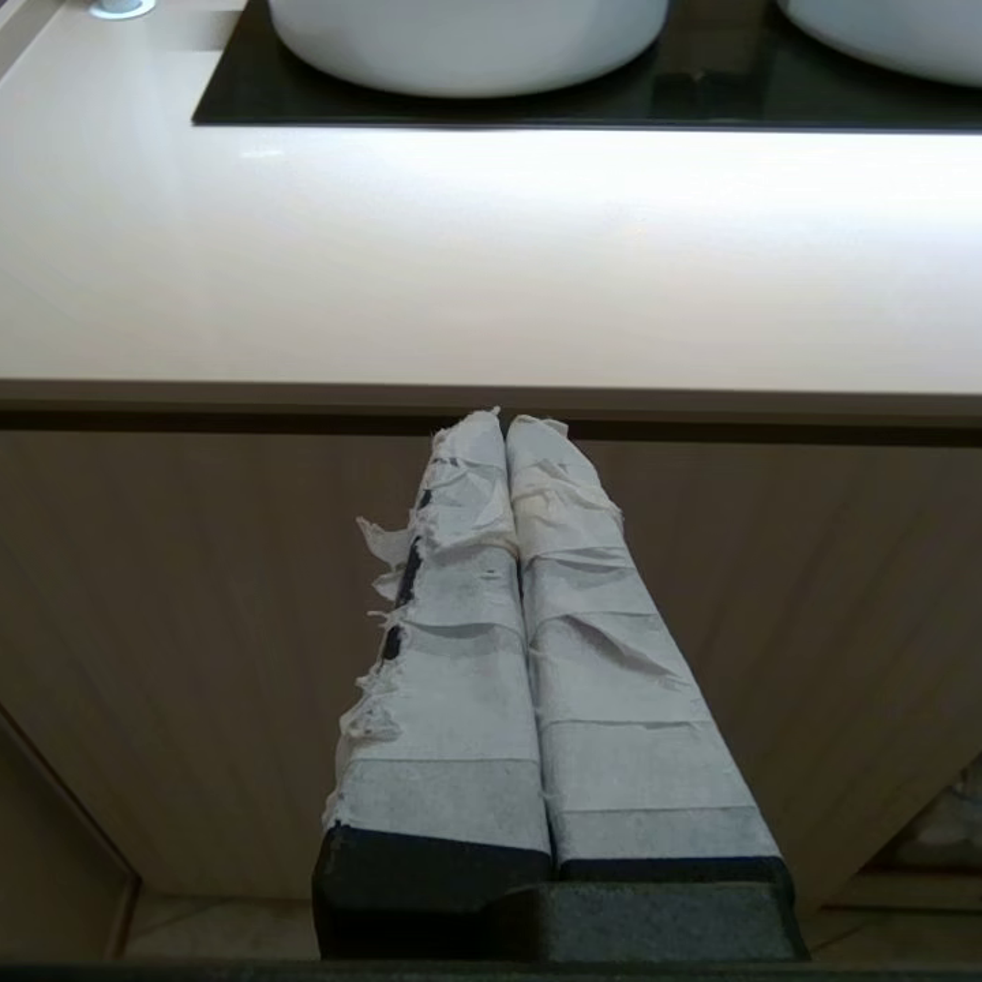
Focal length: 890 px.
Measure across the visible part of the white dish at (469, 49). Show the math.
Real size ≈ 27.5 cm
Opposite edges: (291, 49), (644, 49)
Size in the image = 644 − 291 = 353 px
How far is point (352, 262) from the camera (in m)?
0.530
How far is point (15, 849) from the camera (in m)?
0.909
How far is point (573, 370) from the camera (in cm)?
46.1
